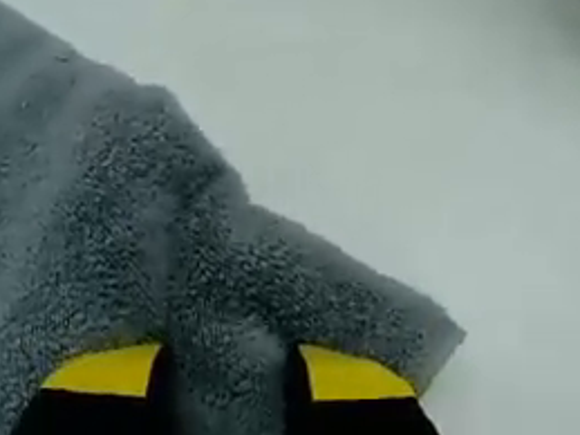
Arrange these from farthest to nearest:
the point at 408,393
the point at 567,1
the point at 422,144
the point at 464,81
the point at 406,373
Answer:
1. the point at 567,1
2. the point at 464,81
3. the point at 422,144
4. the point at 406,373
5. the point at 408,393

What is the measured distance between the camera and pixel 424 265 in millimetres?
153

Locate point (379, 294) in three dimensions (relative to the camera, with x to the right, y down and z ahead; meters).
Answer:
(0.023, 0.020, 0.120)

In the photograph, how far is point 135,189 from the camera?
12.6 centimetres

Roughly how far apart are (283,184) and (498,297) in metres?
0.085

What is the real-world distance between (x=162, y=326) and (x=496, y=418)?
10.3 cm

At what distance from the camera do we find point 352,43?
0.207 metres

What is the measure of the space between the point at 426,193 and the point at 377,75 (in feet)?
0.203

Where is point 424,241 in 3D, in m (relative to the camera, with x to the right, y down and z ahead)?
(0.046, 0.009, 0.158)

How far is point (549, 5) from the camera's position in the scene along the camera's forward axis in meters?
0.245

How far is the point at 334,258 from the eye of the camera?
124 mm

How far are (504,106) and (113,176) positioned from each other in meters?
0.167

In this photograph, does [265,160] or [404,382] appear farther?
[265,160]

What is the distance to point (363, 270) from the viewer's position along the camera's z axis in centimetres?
12.4

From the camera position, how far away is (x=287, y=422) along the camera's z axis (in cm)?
10.4

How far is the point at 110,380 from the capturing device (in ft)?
0.295

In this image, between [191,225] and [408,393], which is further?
[191,225]

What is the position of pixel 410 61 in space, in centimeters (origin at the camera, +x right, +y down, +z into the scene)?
(5.7, -6.9, 20.3)

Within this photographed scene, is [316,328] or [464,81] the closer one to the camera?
[316,328]

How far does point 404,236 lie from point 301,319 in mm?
58

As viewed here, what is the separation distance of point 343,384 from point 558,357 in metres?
0.091

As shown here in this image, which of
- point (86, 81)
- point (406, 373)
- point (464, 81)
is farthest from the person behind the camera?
point (464, 81)

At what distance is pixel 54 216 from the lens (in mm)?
118
